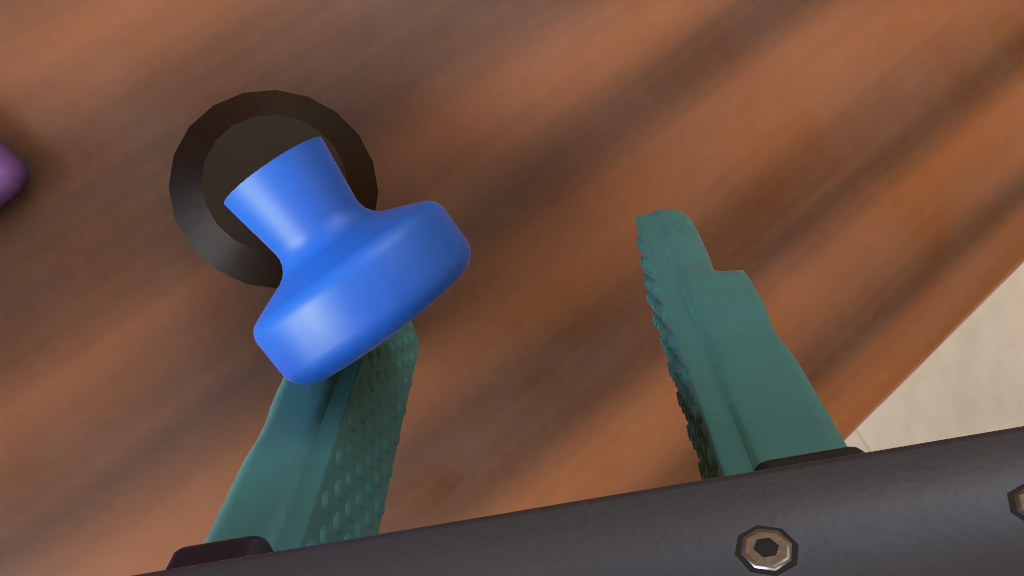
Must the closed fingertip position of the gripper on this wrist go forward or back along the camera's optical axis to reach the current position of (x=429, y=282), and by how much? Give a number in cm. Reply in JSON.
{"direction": "back", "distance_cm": 5.2}

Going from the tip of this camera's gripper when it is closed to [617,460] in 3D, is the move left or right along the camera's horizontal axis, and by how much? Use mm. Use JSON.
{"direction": "right", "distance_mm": 24}

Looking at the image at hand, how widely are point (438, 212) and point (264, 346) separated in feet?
0.106

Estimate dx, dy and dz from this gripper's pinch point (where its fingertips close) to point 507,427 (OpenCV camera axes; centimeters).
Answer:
(-0.3, 3.5, 1.7)

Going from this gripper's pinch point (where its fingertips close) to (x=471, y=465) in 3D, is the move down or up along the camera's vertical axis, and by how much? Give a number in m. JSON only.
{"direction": "down", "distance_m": 0.043}

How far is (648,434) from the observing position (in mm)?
180

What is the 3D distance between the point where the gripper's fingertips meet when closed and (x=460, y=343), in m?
0.025

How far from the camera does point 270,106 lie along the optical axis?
0.125 m

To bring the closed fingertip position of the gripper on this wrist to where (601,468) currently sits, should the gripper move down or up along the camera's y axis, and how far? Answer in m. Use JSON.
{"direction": "down", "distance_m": 0.046}

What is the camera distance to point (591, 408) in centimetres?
17.6

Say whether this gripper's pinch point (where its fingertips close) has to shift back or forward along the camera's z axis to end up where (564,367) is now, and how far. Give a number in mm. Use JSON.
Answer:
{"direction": "forward", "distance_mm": 21}

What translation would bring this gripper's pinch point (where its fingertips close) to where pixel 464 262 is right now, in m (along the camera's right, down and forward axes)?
(-0.009, -0.003, -0.044)

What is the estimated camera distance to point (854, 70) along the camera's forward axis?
0.657ft

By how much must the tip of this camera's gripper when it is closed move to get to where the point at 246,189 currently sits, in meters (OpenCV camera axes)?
(-0.040, -0.013, -0.050)

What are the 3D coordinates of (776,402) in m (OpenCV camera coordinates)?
(0.033, 0.014, 0.088)

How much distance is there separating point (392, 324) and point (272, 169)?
0.029 metres

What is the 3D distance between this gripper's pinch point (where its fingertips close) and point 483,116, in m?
0.044

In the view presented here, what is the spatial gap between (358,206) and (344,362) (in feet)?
0.083

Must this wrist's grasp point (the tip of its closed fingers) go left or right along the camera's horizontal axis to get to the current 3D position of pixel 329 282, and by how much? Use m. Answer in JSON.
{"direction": "left", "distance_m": 0.027}

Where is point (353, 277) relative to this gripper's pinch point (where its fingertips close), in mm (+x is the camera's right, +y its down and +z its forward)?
(-24, 0, -56)
